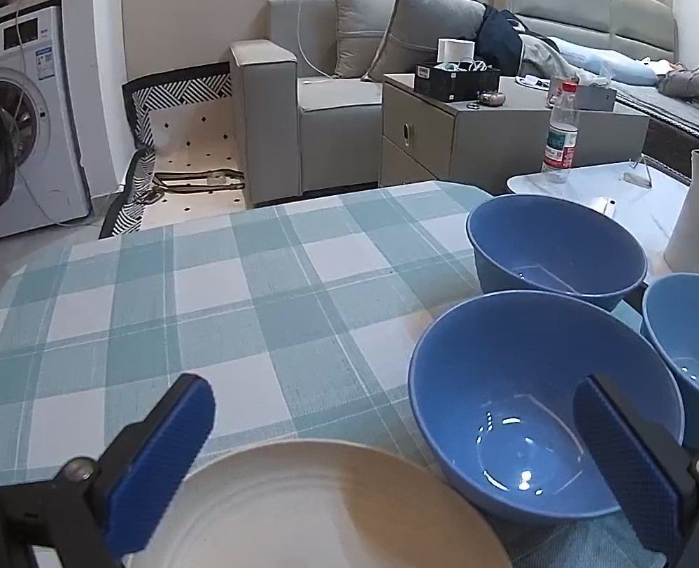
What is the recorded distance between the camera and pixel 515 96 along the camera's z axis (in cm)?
98.9

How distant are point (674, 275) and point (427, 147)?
79.4cm

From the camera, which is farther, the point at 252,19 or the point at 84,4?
the point at 252,19

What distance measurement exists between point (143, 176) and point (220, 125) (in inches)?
19.58

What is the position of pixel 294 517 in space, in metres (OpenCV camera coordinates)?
(-0.036, 0.143, 0.233)

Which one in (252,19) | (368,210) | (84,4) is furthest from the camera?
(252,19)

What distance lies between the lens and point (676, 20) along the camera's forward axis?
2203mm

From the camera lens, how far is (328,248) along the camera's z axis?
0.49m

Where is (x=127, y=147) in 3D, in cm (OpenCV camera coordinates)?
(-102.3, -59.3, 169.2)

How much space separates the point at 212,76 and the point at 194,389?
207.7 cm

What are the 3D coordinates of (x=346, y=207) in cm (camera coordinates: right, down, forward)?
(-0.4, -10.1, 56.3)

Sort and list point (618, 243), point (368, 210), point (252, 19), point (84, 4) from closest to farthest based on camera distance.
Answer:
point (618, 243) < point (368, 210) < point (84, 4) < point (252, 19)

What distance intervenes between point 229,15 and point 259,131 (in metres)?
0.86

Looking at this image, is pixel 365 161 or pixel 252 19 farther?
pixel 252 19

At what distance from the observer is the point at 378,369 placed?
1.130 ft

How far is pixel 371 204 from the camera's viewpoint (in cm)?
57.1

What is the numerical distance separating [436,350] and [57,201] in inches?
66.13

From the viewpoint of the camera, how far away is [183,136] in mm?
1941

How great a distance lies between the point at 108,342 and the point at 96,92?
135.8 centimetres

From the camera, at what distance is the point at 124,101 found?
1642 mm

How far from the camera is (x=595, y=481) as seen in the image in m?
0.22

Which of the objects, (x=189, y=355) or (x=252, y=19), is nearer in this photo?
(x=189, y=355)

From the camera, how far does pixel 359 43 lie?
1639 mm
